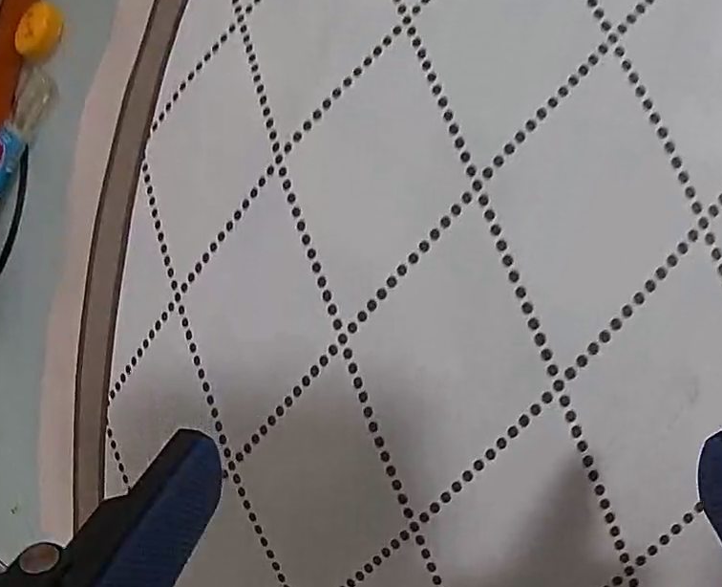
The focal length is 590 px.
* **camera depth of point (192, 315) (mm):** 208
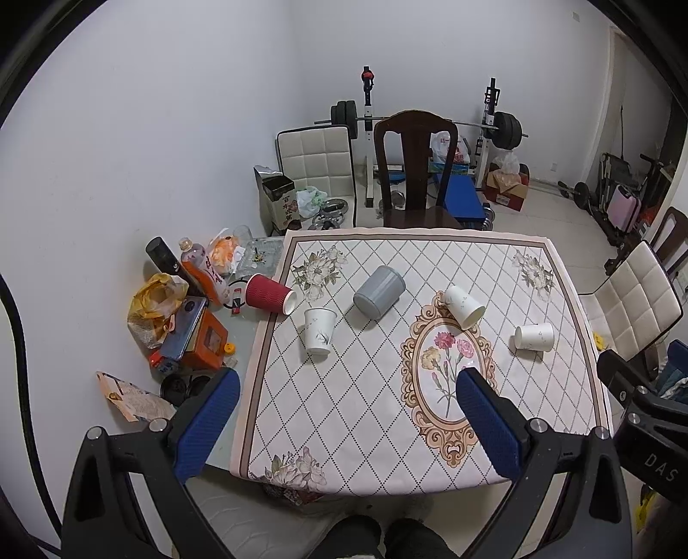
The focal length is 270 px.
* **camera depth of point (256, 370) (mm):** 561
